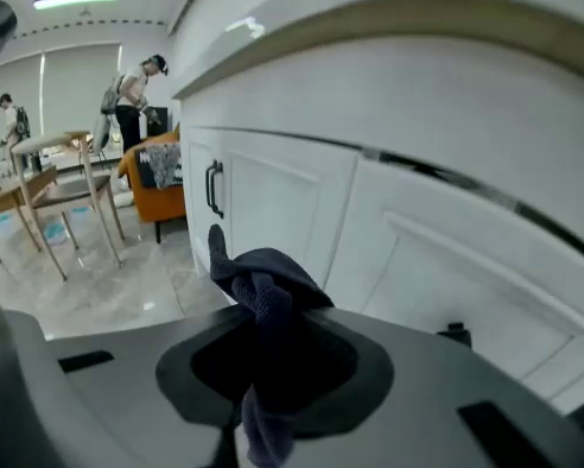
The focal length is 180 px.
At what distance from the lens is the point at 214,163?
34.4cm

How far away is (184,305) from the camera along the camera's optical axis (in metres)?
0.675

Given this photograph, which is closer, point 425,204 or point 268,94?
point 425,204

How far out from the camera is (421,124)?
0.319 ft

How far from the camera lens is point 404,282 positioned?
145 mm

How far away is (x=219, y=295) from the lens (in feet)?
2.441

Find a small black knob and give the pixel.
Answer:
[451, 331]

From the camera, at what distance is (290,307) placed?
9.2 centimetres

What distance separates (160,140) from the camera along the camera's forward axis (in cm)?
104.5

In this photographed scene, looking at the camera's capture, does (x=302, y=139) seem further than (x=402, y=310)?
Yes

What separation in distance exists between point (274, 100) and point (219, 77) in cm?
17.2

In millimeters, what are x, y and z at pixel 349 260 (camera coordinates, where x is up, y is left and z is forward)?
(-28, -59, 182)

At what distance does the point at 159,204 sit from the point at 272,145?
94.3cm

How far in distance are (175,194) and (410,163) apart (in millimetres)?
1058

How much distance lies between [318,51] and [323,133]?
8.5cm

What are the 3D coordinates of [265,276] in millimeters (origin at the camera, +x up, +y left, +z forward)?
(-24, 15, 99)

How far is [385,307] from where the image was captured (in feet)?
0.543

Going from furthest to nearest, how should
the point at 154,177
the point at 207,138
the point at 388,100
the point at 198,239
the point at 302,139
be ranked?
the point at 154,177 > the point at 198,239 > the point at 207,138 > the point at 302,139 > the point at 388,100
